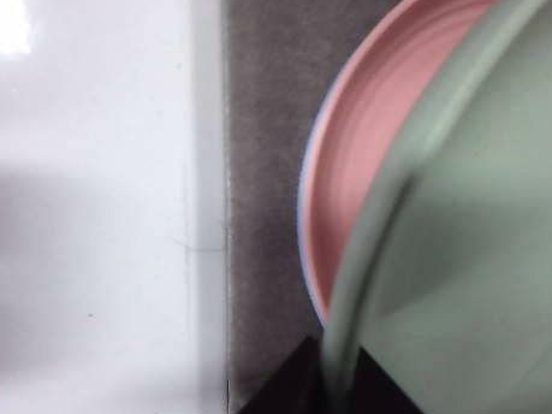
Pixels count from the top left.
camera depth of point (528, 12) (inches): 4
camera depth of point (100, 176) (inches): 9
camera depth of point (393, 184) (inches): 4
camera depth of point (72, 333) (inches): 9
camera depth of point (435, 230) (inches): 5
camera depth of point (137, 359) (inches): 9
